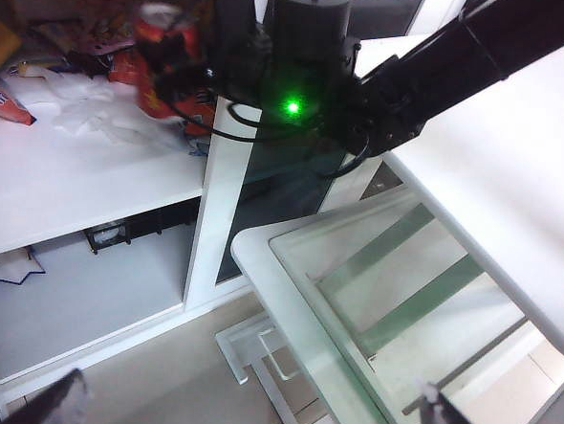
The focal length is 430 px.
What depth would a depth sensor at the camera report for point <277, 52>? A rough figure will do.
Approximately 354 mm
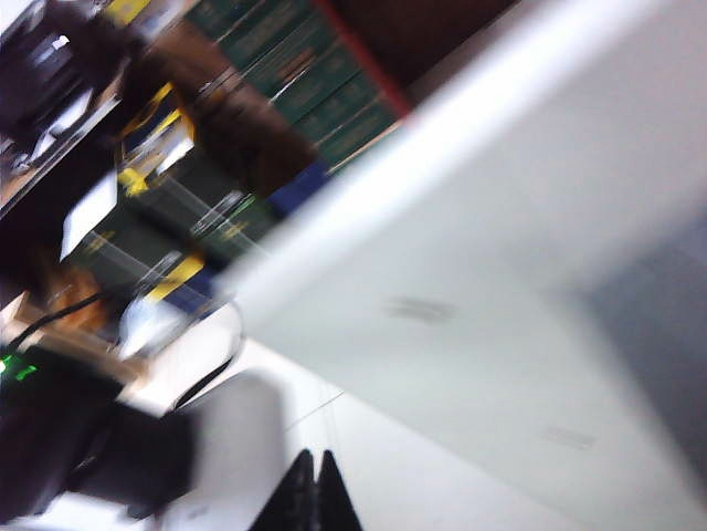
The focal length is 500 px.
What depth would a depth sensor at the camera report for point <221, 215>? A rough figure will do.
Approximately 1003 mm
